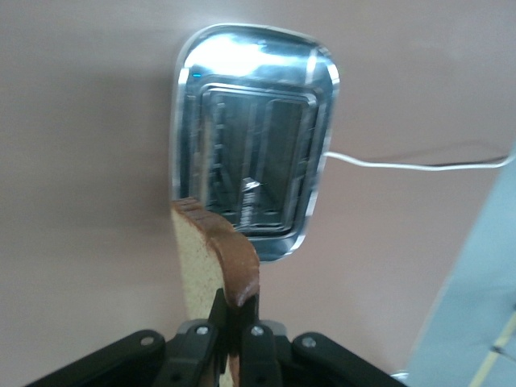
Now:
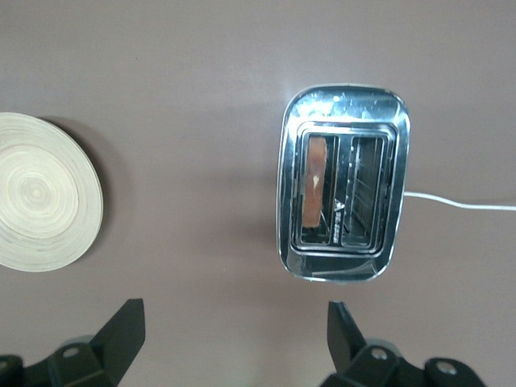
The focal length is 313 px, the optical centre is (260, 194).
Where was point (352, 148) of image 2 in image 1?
[268, 115]
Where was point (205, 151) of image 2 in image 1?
[63, 93]
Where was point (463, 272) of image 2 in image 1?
[355, 224]
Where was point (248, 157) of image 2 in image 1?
[129, 104]
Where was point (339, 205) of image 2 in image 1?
[249, 185]
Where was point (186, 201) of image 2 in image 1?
[43, 160]
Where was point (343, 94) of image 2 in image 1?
[259, 43]
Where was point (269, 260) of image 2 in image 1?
[164, 226]
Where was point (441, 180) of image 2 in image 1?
[346, 137]
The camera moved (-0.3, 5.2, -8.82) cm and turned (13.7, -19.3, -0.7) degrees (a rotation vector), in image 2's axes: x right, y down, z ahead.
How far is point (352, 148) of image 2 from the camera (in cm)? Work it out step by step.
In image 1: (268, 115)
Lens distortion: small
Without the rotation = (268, 115) rotated by (-13.7, 19.3, 0.7) degrees = (378, 190)
Disparity in y = 190 - 148 = 42 px
Pixels from centre = 190 - 194 = -4 px
Depth = (focal length * move down - pixels from centre * move ahead) / disparity = (313 * 5.2 - (-4) * (-8.82)) / 42 = (1627.6 - 35.28) / 42 = 1592.32 / 42 = 37.9 cm
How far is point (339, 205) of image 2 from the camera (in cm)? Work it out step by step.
In image 1: (249, 185)
Lens distortion: small
Without the rotation = (249, 185) rotated by (-13.7, 19.3, 0.7) degrees = (359, 264)
Disparity in y = 264 - 205 = 59 px
Pixels from centre = 264 - 194 = 70 px
Depth = (focal length * move down - pixels from centre * move ahead) / disparity = (313 * 5.2 - 70 * (-8.82)) / 59 = (1627.6 - (-617.4)) / 59 = 2245 / 59 = 38.1 cm
